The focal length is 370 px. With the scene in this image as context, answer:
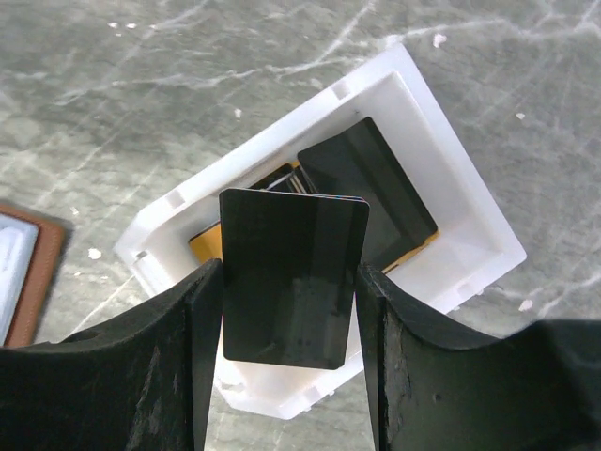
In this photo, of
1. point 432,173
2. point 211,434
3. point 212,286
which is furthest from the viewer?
point 211,434

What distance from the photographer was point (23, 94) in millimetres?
228

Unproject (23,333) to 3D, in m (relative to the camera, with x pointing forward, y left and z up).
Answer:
(0.236, 0.183, -0.071)

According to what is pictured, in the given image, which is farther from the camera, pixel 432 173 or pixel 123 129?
pixel 123 129

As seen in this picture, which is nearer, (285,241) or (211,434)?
(285,241)

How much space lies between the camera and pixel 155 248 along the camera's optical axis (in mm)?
206

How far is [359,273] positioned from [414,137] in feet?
0.28

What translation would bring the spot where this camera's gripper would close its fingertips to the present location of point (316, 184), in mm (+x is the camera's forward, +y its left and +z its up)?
(72, -9, 40)

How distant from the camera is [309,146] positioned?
232 mm

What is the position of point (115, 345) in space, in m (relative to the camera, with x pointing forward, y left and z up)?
(0.067, 0.035, -0.022)

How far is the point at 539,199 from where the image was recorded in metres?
0.26

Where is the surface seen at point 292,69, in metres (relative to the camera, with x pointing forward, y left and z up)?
(0.238, 0.010, 0.099)

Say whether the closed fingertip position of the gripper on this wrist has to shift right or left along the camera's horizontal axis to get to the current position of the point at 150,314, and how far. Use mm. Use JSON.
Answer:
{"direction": "left", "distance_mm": 36}

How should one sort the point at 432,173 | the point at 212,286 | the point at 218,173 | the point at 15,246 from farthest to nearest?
the point at 15,246
the point at 432,173
the point at 218,173
the point at 212,286

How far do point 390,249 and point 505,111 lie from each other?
0.416 feet

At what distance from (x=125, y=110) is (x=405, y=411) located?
0.771 feet

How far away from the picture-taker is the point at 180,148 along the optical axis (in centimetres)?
23.8

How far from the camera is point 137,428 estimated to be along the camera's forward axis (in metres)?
0.07

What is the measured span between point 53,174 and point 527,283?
1.080 ft

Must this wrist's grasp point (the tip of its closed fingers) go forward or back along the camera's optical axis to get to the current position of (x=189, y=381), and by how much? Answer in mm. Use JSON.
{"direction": "back", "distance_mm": 51}

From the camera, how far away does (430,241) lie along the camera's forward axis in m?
0.24

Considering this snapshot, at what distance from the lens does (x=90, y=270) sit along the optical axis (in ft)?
0.79

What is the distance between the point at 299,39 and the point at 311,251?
16.1 centimetres

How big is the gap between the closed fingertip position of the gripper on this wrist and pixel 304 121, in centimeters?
6.4

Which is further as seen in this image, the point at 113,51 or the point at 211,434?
the point at 211,434

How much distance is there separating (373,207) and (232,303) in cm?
11.4

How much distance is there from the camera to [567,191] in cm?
25.8
